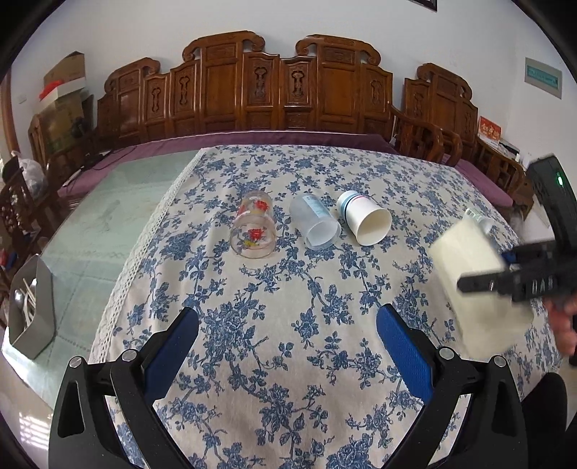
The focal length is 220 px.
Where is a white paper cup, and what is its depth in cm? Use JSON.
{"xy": [369, 222], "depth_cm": 32.6}
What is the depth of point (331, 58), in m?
0.953
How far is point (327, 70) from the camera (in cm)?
100.1
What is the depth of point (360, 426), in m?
0.162
